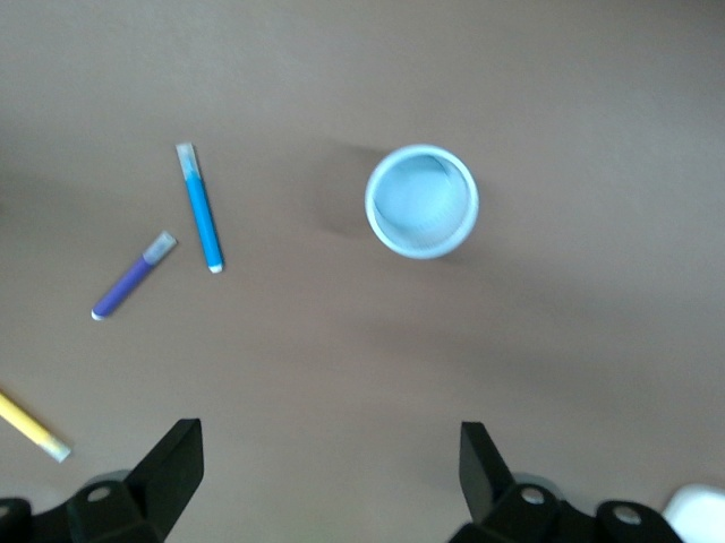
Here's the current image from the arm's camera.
**Question:** How far to go forward till I'm level with the blue marker at (185, 149)? Give it in centimetres. Format: JSON
**Answer:** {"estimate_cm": 29.4}

**Question:** The blue marker at (185, 149) left of the gripper? Format: JSON
**Answer:** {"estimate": true}

**Question:** After going 18 centimeters forward, am I still short of the cup at (421, 195)? Format: JSON
**Answer:** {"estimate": true}

**Question:** How far do the fingertips need to slide left or right to match up with the cup at (421, 195)? Give it in centimetres. Format: JSON Positive means right.
**Answer:** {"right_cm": 7.1}

